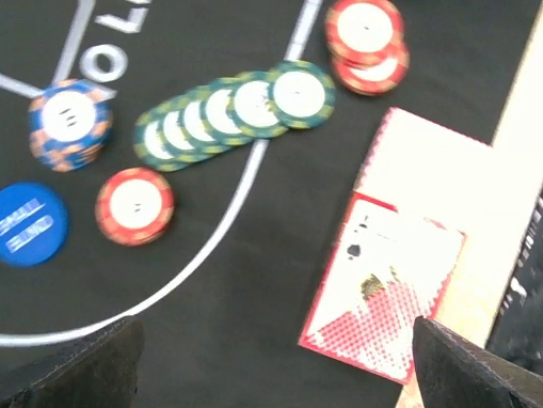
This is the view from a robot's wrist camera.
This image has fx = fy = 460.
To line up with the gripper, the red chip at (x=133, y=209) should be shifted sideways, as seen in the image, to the right.
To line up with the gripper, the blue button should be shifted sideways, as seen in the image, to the right.
